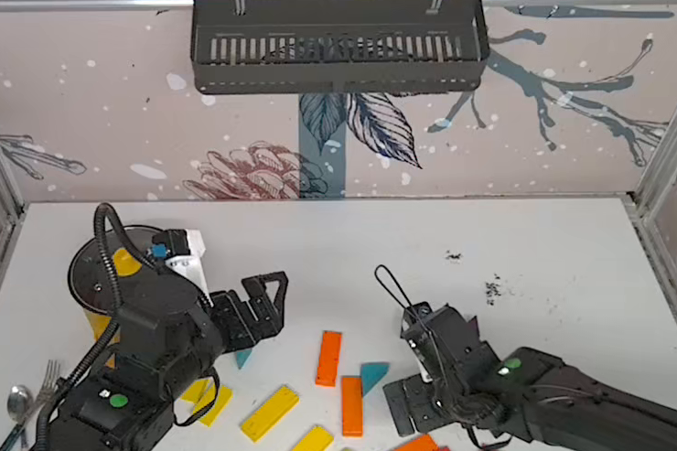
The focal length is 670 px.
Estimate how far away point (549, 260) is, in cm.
114.3
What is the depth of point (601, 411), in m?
0.554
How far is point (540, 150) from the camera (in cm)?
120.1
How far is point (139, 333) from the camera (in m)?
0.576
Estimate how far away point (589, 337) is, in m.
1.038
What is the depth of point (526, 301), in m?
1.087
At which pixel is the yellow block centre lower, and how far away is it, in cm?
(316, 439), 93.4 cm
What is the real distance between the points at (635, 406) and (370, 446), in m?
0.439
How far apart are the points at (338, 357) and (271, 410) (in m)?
0.133
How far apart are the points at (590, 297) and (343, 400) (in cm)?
46.1
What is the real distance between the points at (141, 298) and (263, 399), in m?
0.424
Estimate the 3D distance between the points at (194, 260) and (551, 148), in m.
0.779
